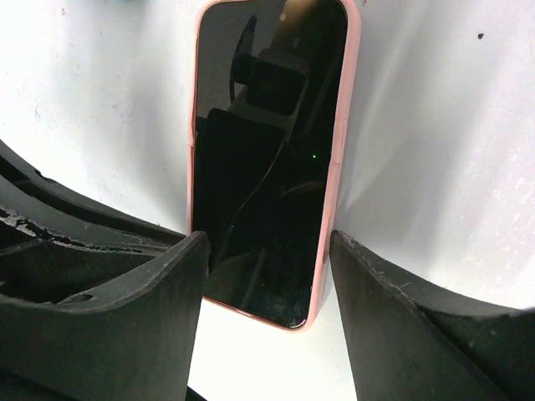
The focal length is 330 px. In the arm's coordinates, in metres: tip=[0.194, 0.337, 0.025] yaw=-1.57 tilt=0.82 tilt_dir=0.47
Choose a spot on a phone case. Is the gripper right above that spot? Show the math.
Phone case: pixel (354, 17)
Going straight down, the gripper lands at: (271, 237)
Gap right in the picture ≈ 0.034 m
Gap up in the picture ≈ 0.090 m
Picture right, in the arm's axes = (cos(yaw), sin(yaw)) = (cos(-1.57), sin(-1.57)) = (0.001, -1.000)
Picture up, in the arm's axes = (-sin(yaw), cos(yaw)) = (1.000, 0.001)
Move = gap right · picture right + gap up · picture up = 0.034 · (0.001, -1.000) + 0.090 · (1.000, 0.001) = (0.090, -0.034) m
Target = tip + move = (0.194, 0.337) + (0.090, -0.034) = (0.284, 0.303) m
Length of the move = √(0.090² + (-0.034)²) = 0.096 m
Lined up (within 0.02 m)? 0.096 ≥ 0.02, so no
